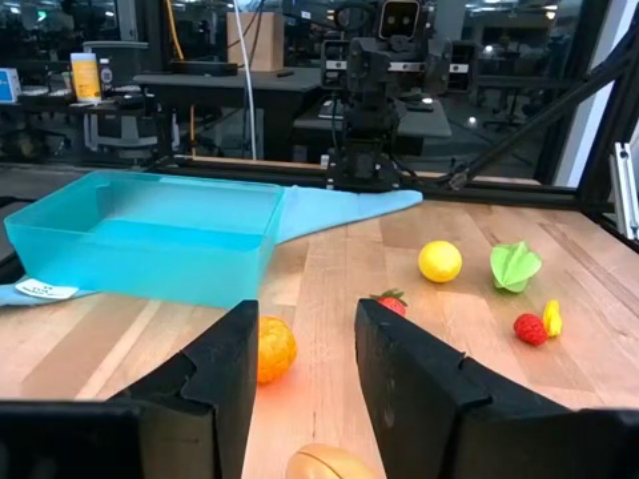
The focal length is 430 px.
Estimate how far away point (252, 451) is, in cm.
26.4
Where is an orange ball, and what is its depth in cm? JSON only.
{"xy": [276, 341], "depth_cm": 30.6}
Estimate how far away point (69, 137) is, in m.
3.496
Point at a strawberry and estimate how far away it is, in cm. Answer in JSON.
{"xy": [530, 331], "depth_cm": 36.2}
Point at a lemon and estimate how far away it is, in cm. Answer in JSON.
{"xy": [439, 260], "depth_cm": 44.5}
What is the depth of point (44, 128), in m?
3.513
